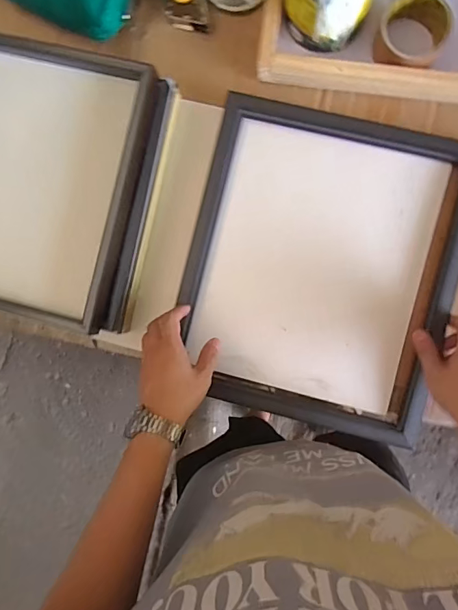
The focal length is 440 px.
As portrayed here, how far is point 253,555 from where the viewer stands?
316 millimetres

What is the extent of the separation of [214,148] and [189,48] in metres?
0.14

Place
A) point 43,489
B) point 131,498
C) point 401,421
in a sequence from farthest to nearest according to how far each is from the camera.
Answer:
point 43,489 > point 401,421 > point 131,498

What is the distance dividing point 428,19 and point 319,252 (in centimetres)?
31.8

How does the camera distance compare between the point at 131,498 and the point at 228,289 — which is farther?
the point at 228,289

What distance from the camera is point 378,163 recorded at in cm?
57.8

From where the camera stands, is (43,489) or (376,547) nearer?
(376,547)

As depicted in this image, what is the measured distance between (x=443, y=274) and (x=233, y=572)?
1.429 feet

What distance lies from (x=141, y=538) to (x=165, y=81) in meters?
0.51

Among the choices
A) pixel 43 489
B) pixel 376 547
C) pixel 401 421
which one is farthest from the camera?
pixel 43 489

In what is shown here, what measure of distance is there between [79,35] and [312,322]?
0.50 meters

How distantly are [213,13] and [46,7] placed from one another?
22.6cm

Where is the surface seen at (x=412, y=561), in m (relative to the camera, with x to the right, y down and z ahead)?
(0.140, 0.196, 0.327)

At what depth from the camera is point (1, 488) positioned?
140.7 cm

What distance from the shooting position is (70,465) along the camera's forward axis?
1399 mm

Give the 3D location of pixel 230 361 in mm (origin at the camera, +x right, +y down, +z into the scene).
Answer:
(2, 77, 586)

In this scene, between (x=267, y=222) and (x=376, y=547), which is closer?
(x=376, y=547)

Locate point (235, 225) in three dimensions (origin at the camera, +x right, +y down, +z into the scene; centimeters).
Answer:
(1.0, -10.6, 58.8)

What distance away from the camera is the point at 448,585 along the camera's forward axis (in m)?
0.30

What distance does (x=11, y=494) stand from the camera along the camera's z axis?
141.0 centimetres

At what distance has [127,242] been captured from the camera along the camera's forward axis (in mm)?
549

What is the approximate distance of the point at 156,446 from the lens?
17.73 inches

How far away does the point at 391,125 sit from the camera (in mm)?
581
